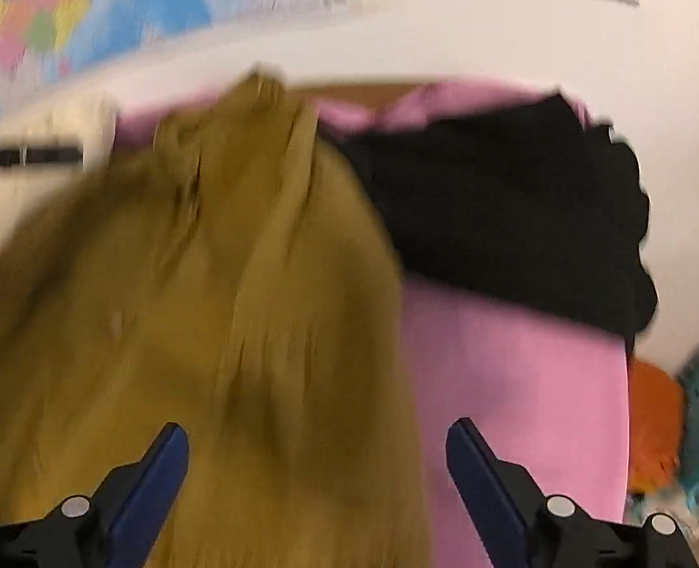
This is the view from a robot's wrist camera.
Check whether the distance from the camera to the black garment located at (506, 212) is below 120 millimetres.
Answer: No
Find the depth of the pink cover located at (506, 393).
Answer: 222 millimetres
I need to know: is the point at (538, 345) over 300 millimetres from the camera?
Answer: No
From where this photo was taken, how far away is the point at (114, 77)?
Answer: 441 millimetres
Is the point at (478, 400) nearer the camera than the point at (576, 207), or is it the reverse?
Answer: The point at (478, 400)
How far is the point at (509, 412) from where the picture was taken?
Answer: 214 millimetres
